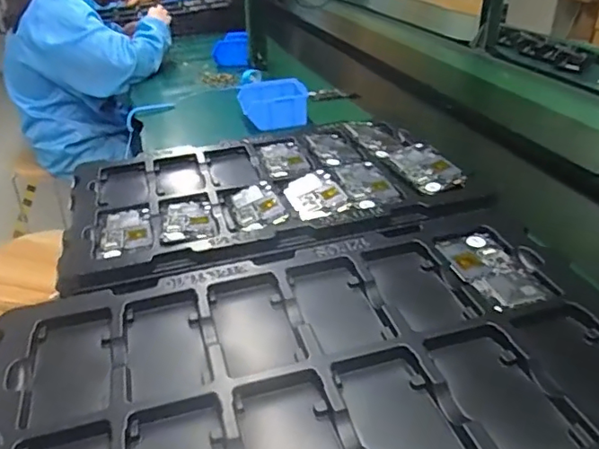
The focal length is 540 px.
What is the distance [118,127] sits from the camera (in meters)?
1.509

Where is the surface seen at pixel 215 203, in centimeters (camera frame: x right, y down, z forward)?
(-11.6, -2.9, 74.3)

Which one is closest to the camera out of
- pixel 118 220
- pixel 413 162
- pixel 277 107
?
pixel 118 220

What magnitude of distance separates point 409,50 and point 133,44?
92.8 cm

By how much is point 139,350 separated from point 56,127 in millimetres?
1152

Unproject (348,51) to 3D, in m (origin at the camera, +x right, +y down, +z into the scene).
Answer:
(0.192, -0.673, 2.109)

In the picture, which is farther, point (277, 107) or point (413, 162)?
point (277, 107)

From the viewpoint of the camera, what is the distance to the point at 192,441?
41.2cm

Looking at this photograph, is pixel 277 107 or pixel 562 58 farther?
pixel 562 58

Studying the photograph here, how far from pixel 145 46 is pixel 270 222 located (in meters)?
0.947

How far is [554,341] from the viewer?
0.494m

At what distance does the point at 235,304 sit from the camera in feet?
1.788

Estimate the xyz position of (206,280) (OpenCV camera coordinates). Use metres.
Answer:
(-0.097, 0.058, 0.554)

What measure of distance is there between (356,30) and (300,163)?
4.607 ft

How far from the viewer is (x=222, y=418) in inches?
16.20

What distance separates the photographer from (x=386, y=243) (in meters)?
0.598

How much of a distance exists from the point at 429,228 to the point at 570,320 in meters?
0.182

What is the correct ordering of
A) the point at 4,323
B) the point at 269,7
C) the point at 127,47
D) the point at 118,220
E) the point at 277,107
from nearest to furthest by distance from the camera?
the point at 4,323 → the point at 118,220 → the point at 277,107 → the point at 127,47 → the point at 269,7

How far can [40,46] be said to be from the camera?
141.5cm

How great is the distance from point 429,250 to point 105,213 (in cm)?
43.3

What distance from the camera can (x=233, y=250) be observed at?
0.629 meters

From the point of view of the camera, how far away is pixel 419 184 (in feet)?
2.464

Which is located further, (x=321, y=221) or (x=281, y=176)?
(x=281, y=176)
